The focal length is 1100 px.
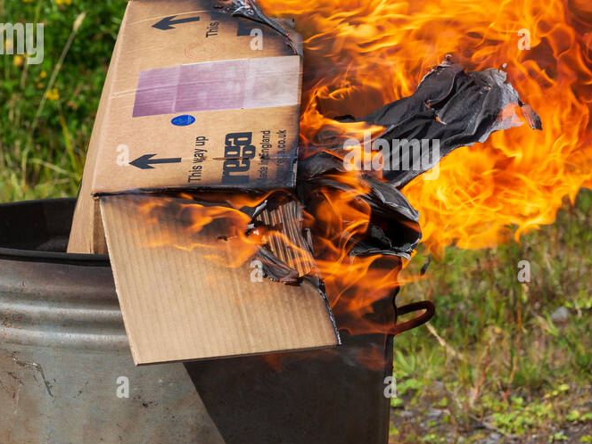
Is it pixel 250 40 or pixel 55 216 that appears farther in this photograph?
pixel 55 216

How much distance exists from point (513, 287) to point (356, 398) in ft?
8.11

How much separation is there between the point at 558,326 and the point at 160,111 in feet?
9.73

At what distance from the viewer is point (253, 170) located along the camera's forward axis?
2.51 meters

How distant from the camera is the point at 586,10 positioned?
3086mm

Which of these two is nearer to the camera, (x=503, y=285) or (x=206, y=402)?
(x=206, y=402)

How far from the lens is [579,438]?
4.35 metres

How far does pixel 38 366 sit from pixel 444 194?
3.68ft

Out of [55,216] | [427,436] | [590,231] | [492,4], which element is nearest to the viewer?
[492,4]

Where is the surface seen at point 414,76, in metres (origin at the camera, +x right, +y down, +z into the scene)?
(0.32, -0.40, 3.01)

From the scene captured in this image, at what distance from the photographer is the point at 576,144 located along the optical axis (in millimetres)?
3070

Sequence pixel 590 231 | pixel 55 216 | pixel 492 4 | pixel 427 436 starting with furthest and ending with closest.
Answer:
pixel 590 231, pixel 427 436, pixel 55 216, pixel 492 4

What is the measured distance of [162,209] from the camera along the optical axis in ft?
8.23

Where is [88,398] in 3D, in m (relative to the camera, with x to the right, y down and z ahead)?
(-0.48, 0.41, 2.61)

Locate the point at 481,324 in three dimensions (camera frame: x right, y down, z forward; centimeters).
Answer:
(85, 47, 501)

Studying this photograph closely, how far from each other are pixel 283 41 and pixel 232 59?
0.16m

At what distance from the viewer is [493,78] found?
278 centimetres

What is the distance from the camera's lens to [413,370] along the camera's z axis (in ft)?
16.2

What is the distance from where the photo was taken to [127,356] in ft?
8.48

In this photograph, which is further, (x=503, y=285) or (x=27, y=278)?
(x=503, y=285)

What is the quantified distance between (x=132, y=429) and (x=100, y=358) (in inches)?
7.2

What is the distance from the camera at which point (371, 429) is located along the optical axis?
2.87m

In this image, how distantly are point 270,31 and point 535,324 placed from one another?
8.83ft
